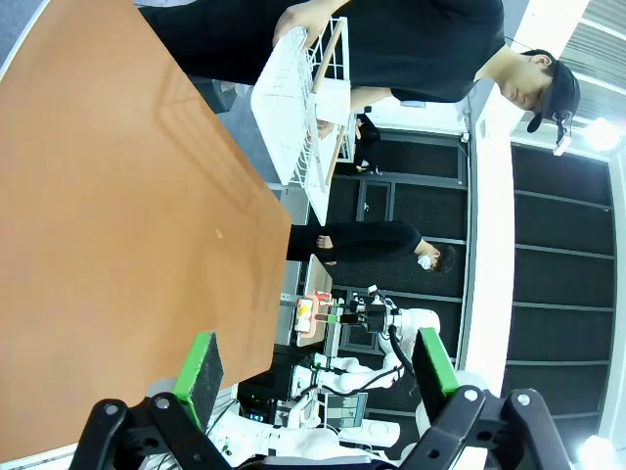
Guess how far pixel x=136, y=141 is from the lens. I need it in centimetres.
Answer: Somewhere near 45.4 centimetres.
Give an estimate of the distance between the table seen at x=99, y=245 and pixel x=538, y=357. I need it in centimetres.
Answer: I'd say 372.9 centimetres.
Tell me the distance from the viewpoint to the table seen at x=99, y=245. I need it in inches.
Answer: 15.9 inches.
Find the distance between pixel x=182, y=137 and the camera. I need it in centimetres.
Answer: 57.4 centimetres or so.
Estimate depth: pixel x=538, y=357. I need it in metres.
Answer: Around 2.894 metres.
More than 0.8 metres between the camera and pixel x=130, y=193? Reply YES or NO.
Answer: NO
